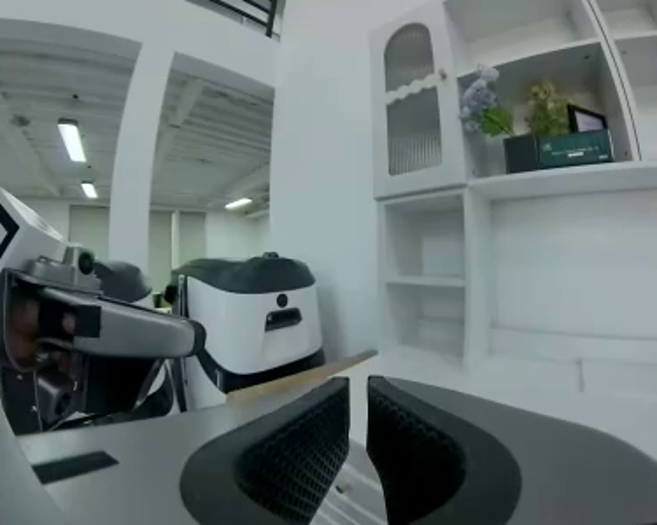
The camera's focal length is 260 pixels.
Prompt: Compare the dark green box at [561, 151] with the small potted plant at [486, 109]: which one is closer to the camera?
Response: The dark green box

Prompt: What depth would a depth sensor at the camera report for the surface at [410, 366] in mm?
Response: 739 mm

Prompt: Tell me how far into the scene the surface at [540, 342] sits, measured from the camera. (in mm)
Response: 640 mm

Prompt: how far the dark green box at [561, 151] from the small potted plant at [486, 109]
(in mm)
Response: 212 mm

